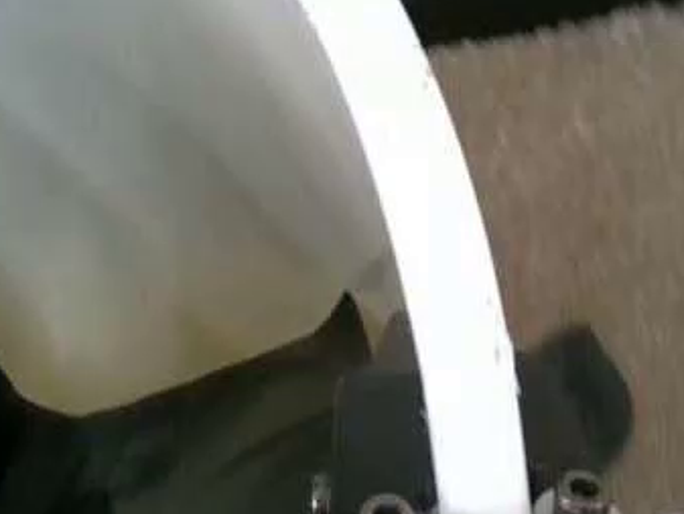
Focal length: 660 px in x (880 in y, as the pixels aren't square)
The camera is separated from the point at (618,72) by 41.0 cm.
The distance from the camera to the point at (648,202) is 38.1 cm.
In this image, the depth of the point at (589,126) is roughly 40.6 cm.
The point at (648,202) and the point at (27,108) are 32.7 cm apart.
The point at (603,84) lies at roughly 41.1 cm from the camera.
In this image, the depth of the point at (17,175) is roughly 20.5 cm.
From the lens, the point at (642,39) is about 41.1 cm away.
